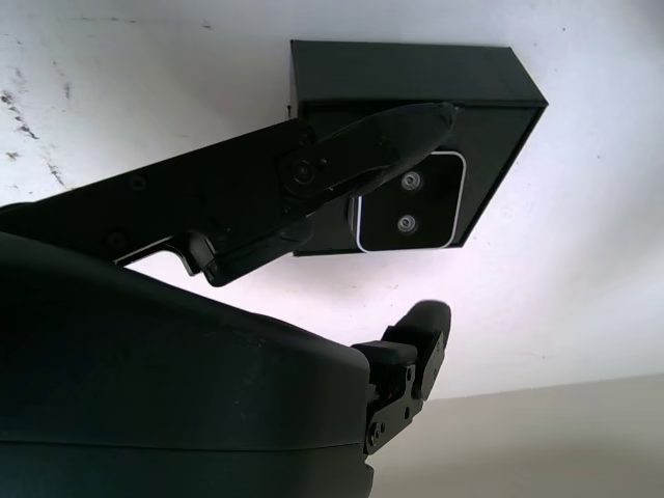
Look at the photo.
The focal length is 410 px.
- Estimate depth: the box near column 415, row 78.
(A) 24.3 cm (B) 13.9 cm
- (B)
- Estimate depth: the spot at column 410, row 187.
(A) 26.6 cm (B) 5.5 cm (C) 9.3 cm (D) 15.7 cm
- (D)
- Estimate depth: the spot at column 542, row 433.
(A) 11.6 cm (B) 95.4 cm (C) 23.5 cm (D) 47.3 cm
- (B)
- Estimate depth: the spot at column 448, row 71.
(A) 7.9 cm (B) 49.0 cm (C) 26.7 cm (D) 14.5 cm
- (D)
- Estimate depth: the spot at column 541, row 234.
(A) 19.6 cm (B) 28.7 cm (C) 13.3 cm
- (B)
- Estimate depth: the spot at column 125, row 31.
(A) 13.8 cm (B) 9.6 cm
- (A)
